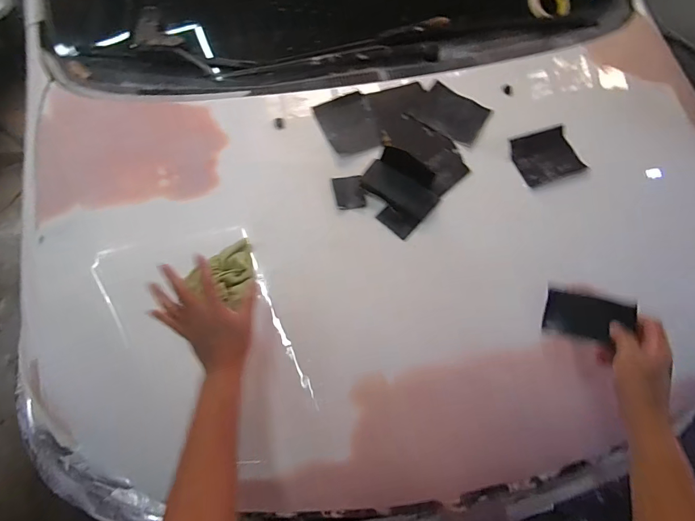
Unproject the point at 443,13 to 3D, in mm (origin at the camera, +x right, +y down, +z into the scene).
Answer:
(231, -592, 927)

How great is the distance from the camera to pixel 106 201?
0.723m

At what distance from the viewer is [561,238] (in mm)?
720

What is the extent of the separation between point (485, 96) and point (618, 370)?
0.612 m

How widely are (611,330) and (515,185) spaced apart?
333 millimetres

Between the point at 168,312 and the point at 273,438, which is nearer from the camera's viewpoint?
the point at 168,312

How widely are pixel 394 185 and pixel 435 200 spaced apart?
82mm

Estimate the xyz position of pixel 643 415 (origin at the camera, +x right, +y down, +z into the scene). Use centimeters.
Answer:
(35.0, 18.4, 45.6)

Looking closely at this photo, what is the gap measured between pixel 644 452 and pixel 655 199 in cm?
77.7

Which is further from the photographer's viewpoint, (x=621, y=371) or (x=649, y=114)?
(x=649, y=114)

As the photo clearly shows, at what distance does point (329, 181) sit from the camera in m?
0.731

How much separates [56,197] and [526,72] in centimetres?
101.0

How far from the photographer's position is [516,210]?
28.55 inches

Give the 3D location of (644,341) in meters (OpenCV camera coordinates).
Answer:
(0.383, 0.104, 0.498)

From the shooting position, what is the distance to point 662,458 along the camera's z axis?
438mm

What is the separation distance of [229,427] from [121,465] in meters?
0.348

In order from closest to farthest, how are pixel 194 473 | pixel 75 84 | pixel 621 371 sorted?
1. pixel 194 473
2. pixel 621 371
3. pixel 75 84

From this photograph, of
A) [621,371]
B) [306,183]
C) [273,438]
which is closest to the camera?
[621,371]

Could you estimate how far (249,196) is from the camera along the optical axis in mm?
727

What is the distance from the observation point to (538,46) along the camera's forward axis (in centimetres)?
94.8

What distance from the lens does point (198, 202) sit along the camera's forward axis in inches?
28.77

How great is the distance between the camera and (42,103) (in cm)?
81.5

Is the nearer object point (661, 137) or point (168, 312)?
point (168, 312)
